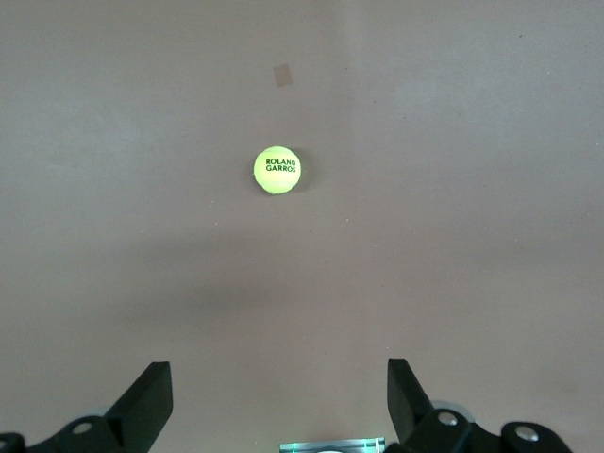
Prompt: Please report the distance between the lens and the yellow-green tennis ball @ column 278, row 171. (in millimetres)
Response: 514 millimetres.

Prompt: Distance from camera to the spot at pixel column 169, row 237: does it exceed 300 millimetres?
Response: Yes.

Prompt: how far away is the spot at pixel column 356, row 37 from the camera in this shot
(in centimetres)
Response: 52.7 centimetres.

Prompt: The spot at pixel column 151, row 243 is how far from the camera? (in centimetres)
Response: 60.8 centimetres.

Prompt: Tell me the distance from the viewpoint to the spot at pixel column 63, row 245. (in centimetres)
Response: 61.7 centimetres.

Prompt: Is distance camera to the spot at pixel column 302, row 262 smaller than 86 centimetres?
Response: Yes.

